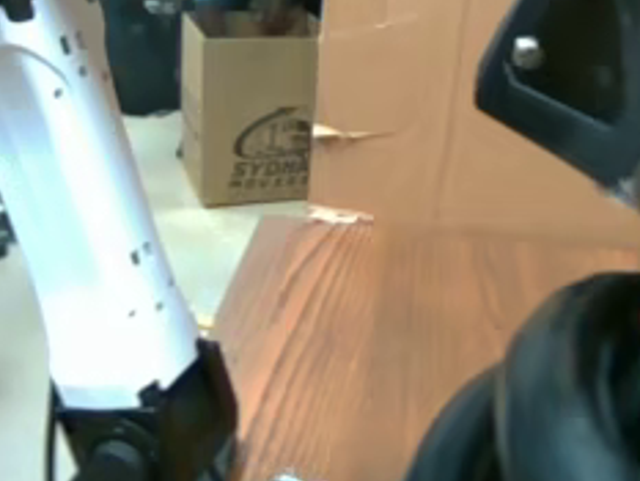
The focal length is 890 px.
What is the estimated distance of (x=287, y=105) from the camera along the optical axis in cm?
311.5

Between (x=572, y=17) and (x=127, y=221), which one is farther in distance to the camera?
(x=127, y=221)

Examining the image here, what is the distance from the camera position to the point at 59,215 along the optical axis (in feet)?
1.362

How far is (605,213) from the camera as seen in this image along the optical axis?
999 mm

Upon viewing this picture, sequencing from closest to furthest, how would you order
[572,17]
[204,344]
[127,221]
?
[572,17], [127,221], [204,344]

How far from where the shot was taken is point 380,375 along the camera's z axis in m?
0.760

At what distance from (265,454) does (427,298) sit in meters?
0.281

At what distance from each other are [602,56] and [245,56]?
9.664 feet

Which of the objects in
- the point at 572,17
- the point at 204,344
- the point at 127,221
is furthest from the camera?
the point at 204,344

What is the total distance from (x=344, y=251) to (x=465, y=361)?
22.3 cm

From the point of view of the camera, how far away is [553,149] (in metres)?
0.176

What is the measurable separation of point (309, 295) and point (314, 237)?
125 mm

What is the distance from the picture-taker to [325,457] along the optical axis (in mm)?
662

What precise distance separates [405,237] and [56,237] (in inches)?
24.34

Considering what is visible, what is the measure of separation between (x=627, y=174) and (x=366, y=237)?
2.782 ft

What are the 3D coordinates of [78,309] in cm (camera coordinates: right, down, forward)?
(-11.3, 3.2, 43.0)

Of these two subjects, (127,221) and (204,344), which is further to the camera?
(204,344)

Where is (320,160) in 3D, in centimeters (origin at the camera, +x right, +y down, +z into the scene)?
(0.2, -9.1, 101.7)

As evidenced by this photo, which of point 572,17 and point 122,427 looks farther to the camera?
point 122,427

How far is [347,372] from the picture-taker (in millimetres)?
762

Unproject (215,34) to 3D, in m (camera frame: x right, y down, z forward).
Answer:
(-0.363, -0.727, 3.140)

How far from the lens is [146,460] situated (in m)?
0.440

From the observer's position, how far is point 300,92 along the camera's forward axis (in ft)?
10.115
